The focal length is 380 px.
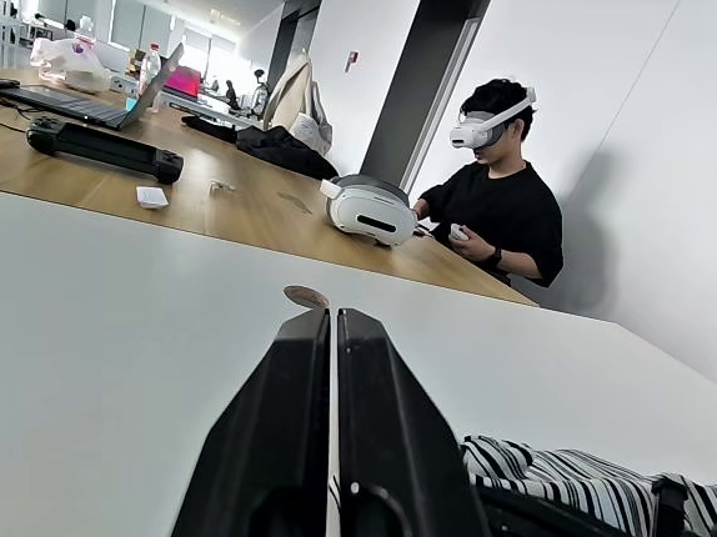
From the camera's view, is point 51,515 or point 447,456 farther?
point 51,515

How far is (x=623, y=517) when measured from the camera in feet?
0.751

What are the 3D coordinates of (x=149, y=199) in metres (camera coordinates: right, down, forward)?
(-0.268, -0.088, 0.485)

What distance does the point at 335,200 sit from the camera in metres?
0.729

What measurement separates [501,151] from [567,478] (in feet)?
3.840

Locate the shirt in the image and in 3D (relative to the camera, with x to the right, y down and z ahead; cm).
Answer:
(567, 480), at (14.0, 14.2, 24.7)

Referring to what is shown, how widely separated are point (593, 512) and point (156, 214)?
51.1 centimetres

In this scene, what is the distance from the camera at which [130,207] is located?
0.452m

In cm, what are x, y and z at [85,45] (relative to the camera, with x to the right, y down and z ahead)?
(-85.8, -69.8, 121.7)

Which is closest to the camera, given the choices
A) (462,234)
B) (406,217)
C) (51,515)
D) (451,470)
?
(451,470)

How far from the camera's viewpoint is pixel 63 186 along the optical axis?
0.437 metres

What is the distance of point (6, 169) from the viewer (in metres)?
0.422

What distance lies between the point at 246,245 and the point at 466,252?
77.3 cm

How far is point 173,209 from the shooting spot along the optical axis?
501 mm

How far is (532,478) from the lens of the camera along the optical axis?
24.0cm

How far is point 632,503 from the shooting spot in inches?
9.31

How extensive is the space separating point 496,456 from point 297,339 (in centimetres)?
23.3

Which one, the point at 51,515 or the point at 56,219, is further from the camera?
the point at 56,219
